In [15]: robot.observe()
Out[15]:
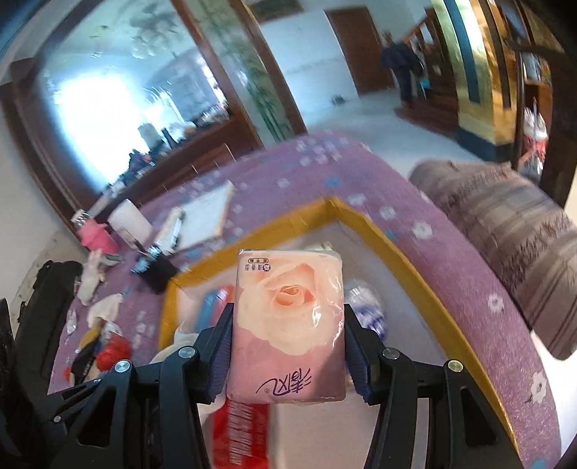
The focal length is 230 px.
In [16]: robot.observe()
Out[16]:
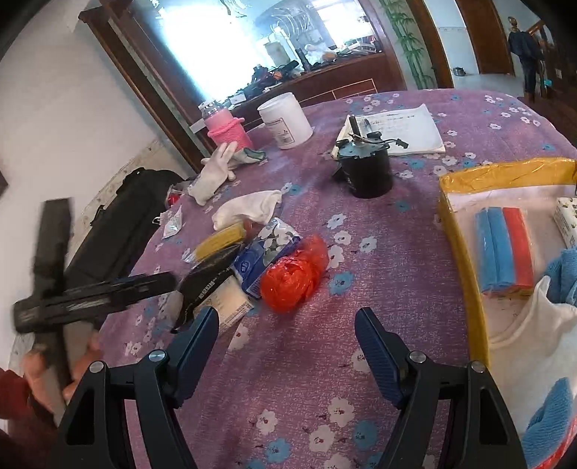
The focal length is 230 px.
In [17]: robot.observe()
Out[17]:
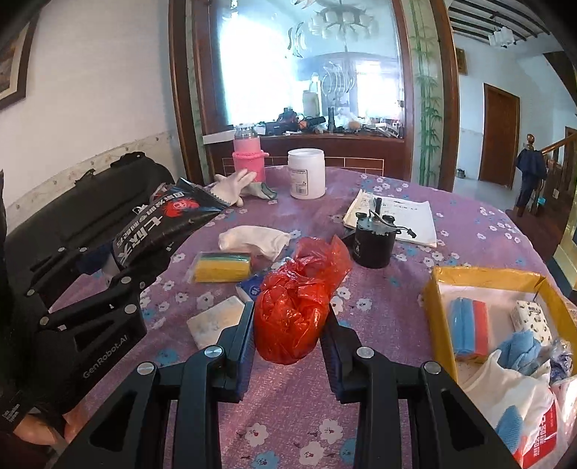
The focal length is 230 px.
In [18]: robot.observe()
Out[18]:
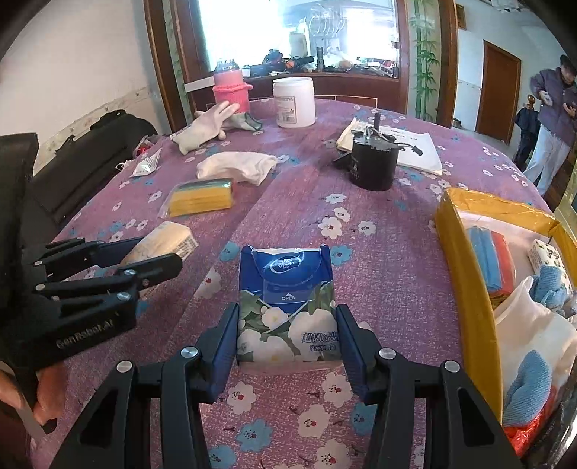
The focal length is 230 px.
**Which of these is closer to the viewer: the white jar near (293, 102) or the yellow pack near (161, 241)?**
yellow pack

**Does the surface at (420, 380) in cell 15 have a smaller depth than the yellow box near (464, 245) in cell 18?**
yes

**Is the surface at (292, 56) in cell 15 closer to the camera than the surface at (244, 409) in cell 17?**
no

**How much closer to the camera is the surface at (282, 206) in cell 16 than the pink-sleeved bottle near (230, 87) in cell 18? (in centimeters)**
11.6

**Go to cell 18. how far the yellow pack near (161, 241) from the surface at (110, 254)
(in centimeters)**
5.0

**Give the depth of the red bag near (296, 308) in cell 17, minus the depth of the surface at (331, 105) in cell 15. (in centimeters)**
-382.8

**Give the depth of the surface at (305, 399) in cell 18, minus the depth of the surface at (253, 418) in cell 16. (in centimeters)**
-2.7

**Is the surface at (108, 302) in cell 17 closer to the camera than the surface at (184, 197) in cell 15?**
yes

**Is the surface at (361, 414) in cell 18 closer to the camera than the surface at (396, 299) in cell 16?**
yes

